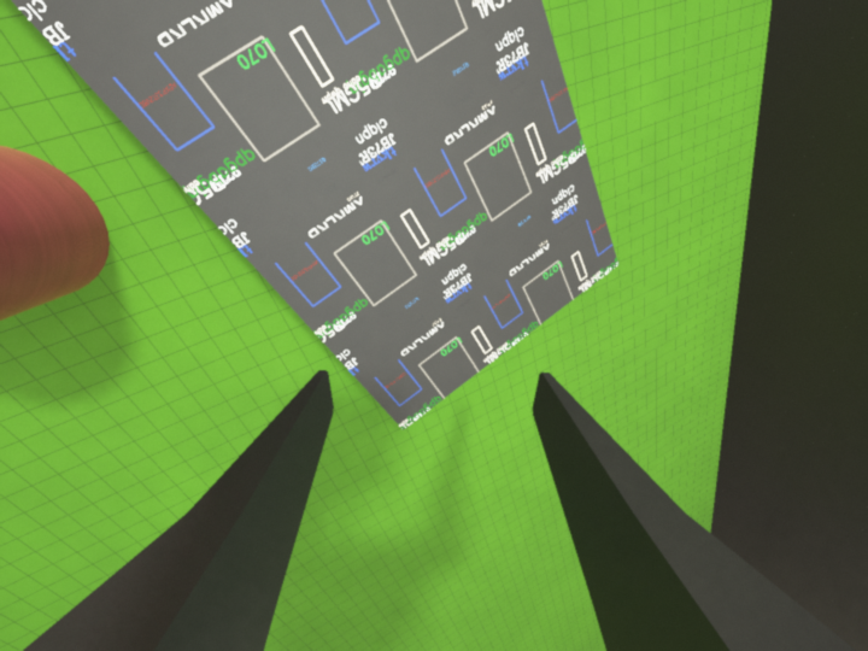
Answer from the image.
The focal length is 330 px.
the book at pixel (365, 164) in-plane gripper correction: left 2.5 centimeters / up 6.5 centimeters
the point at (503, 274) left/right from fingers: right 3.4 centimeters
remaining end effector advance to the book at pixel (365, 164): 5.1 centimeters
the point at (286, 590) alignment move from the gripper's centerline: left 9.1 centimeters / down 17.0 centimeters
